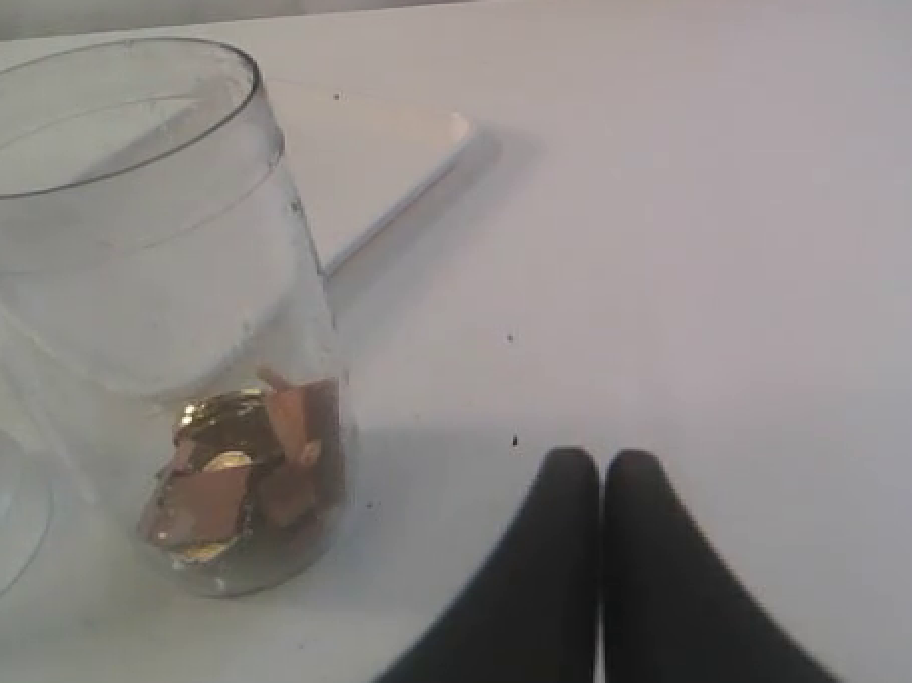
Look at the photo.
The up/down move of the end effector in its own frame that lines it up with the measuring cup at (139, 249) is 0.004m up.
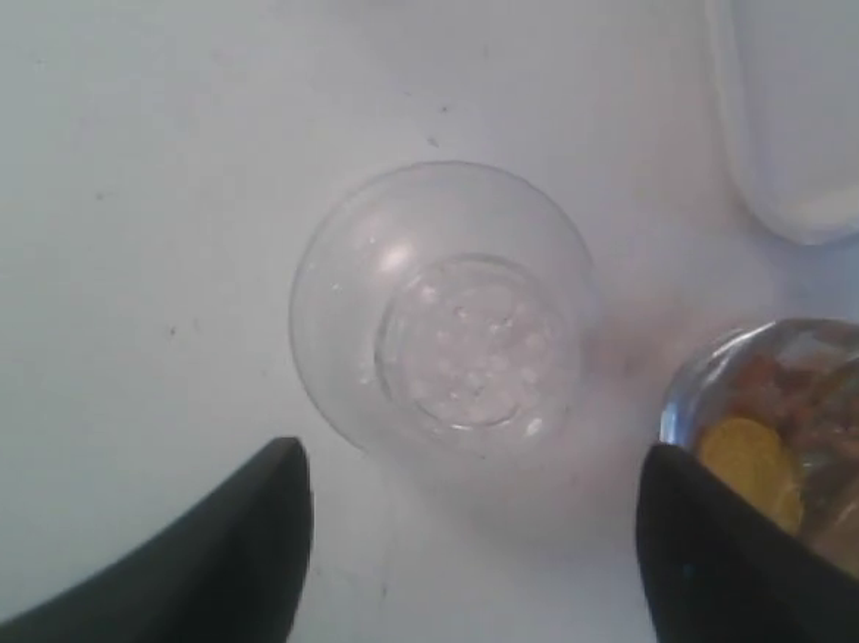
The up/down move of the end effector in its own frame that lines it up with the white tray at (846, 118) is 0.054m up.
